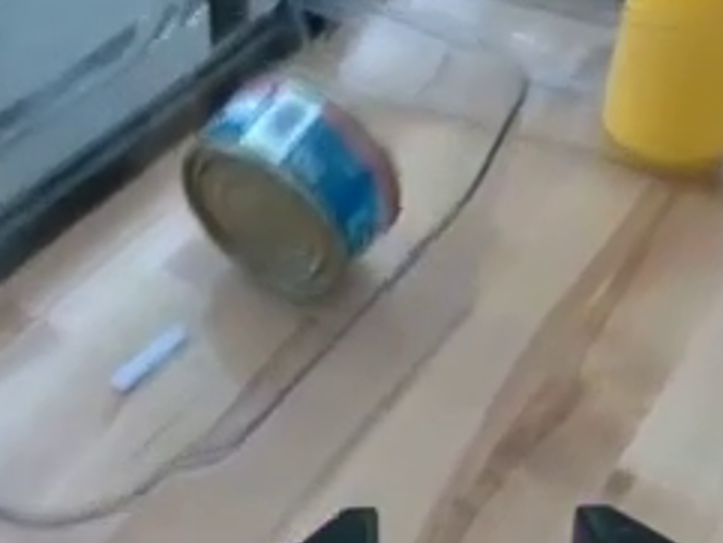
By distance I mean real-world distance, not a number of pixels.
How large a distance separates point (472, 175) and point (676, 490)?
0.653ft

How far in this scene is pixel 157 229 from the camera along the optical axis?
1.530 feet

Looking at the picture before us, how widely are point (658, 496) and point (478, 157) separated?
211 mm

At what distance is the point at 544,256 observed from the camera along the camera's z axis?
1.493 feet

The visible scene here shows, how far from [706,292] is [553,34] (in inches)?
8.44

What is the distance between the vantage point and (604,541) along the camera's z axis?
0.09 metres

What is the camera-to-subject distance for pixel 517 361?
0.41 m

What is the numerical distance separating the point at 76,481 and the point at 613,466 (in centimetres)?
20.7

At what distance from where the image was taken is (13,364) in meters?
0.41

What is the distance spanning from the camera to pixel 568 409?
0.39 meters

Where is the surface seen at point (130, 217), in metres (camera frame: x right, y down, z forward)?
(-0.110, -0.025, 0.473)

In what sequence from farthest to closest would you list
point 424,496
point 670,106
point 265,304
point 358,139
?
1. point 670,106
2. point 265,304
3. point 358,139
4. point 424,496

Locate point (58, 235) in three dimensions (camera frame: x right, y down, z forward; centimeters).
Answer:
(-14.1, -1.6, 46.3)

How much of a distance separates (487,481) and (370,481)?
0.04m

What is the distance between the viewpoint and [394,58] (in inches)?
22.34

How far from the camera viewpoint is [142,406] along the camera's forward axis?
1.288ft

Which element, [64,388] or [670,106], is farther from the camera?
[670,106]

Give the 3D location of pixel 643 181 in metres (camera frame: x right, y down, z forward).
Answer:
(0.143, -0.045, 0.493)

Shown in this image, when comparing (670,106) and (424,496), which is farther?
(670,106)

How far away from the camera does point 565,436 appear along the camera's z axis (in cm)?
38.1

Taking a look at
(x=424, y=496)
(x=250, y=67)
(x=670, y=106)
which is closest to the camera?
(x=424, y=496)

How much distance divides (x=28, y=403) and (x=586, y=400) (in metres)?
0.23

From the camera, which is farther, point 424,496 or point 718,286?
point 718,286
